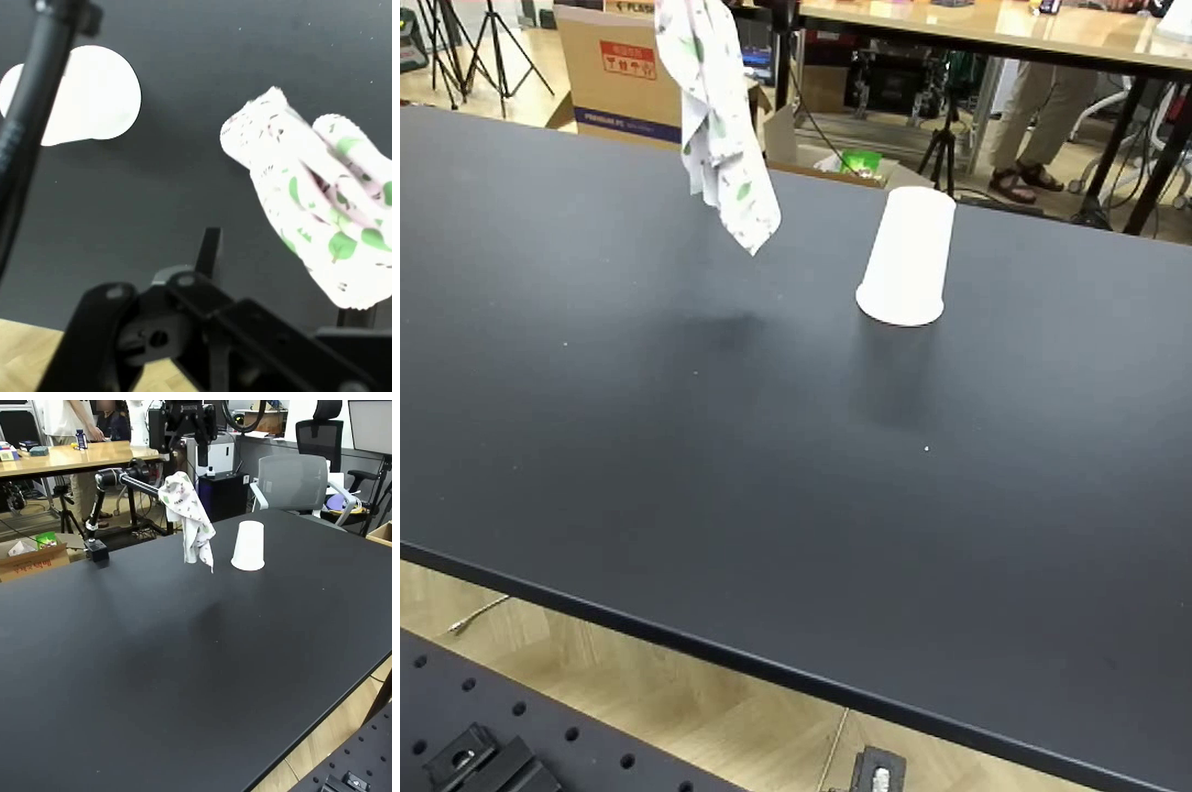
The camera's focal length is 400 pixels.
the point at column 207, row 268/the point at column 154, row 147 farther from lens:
the point at column 154, row 147
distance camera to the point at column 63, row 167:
45.6 cm
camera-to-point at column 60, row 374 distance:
8.5 cm
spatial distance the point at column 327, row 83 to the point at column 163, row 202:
21.4 cm
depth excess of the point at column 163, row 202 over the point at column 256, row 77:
6.0 cm
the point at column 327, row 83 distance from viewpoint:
38.0 cm
